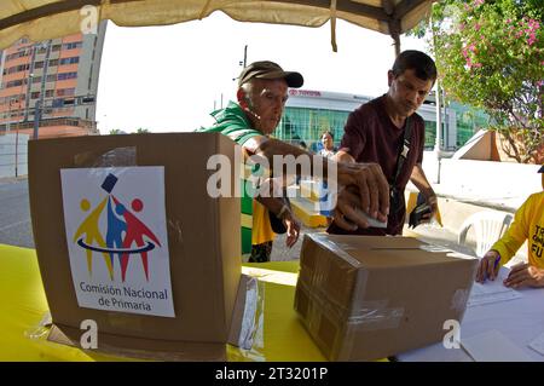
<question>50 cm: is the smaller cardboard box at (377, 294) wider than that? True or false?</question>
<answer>False</answer>
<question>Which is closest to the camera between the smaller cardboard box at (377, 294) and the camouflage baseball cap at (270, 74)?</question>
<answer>smaller cardboard box</answer>
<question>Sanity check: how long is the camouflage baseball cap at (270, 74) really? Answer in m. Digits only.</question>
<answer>0.242</answer>
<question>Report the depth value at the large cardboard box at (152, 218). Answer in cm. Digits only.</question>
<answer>99.9</answer>
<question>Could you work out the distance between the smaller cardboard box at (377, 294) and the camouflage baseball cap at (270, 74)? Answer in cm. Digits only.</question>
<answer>112.6</answer>
